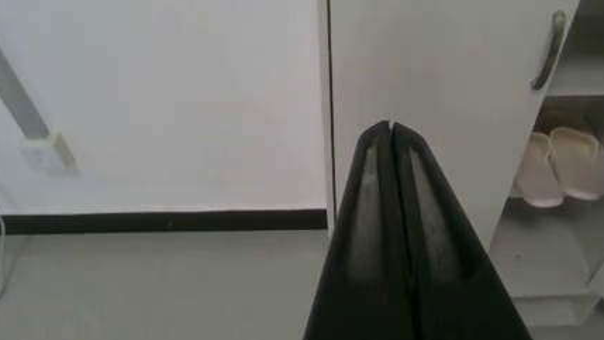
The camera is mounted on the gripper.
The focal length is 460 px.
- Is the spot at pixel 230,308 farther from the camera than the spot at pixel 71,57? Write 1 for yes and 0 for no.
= 1
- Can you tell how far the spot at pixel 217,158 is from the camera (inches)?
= 40.4
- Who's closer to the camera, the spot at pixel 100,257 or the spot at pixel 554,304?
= spot at pixel 554,304
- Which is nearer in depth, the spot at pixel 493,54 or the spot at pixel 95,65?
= spot at pixel 493,54
